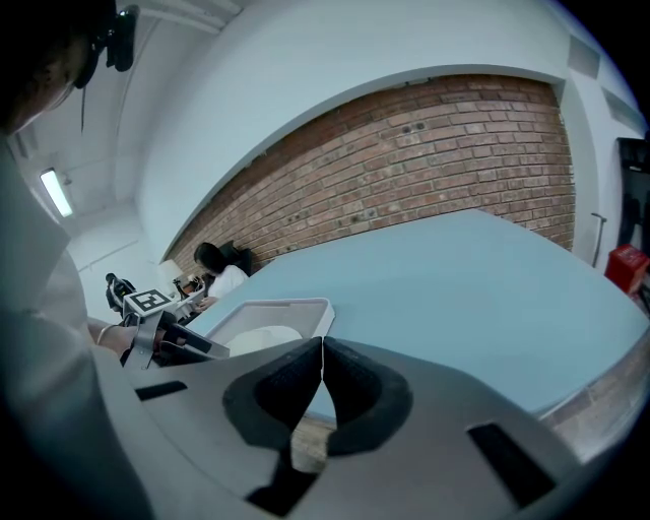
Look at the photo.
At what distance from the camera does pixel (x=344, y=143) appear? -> 0.673 metres
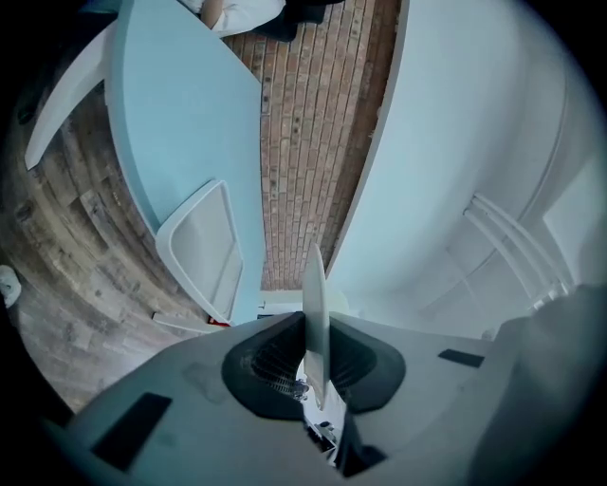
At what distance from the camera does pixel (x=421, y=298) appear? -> 1.957 metres
